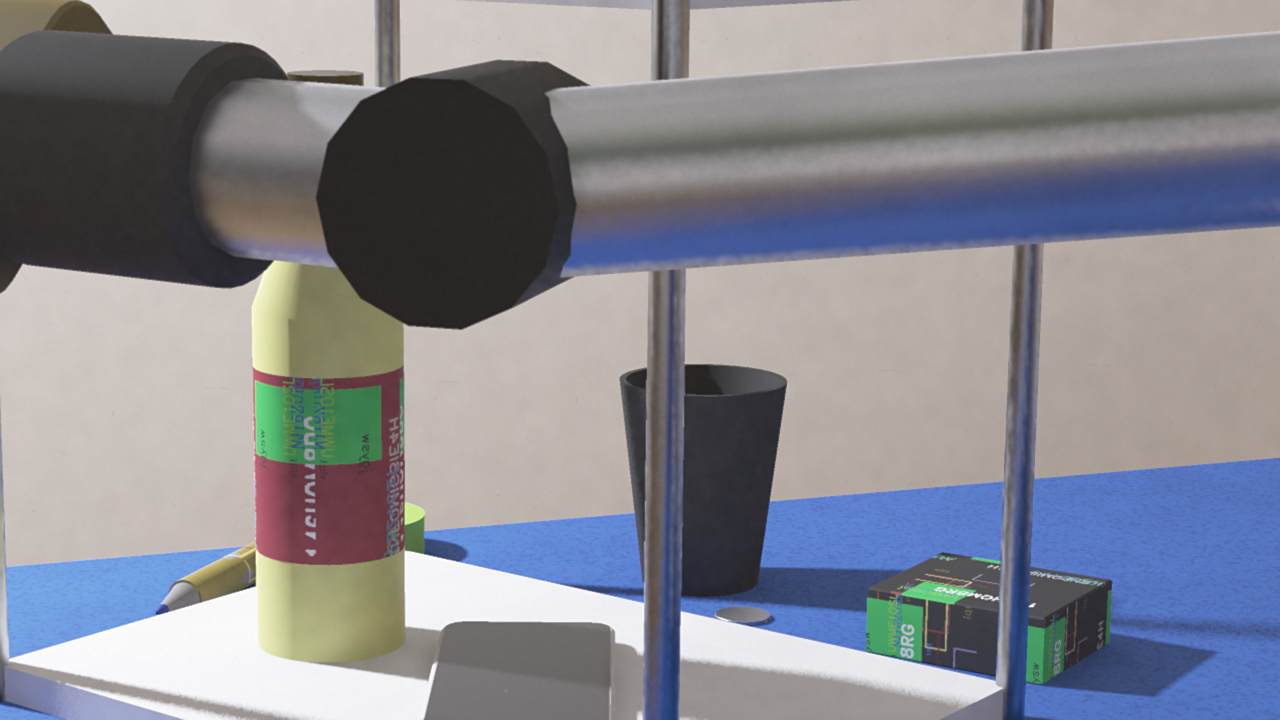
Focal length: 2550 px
measured depth of the cup at pixel [715, 470] = 114 cm.
camera-to-coin at pixel [743, 615] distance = 112 cm.
the bottle at pixel [327, 462] depth from viewpoint = 100 cm.
